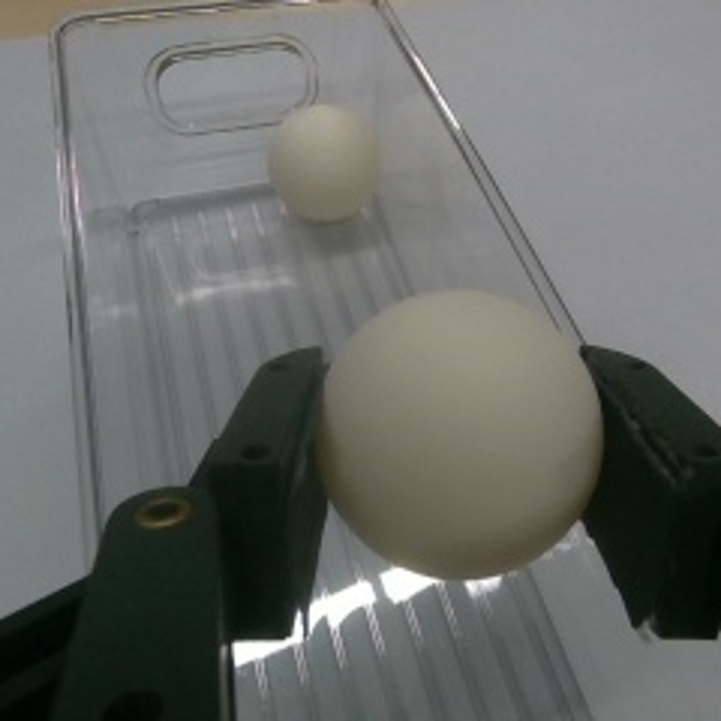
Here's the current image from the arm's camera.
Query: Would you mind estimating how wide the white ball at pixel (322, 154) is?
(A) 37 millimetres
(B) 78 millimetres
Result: A
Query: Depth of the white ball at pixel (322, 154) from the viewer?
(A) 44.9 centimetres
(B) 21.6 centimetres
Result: B
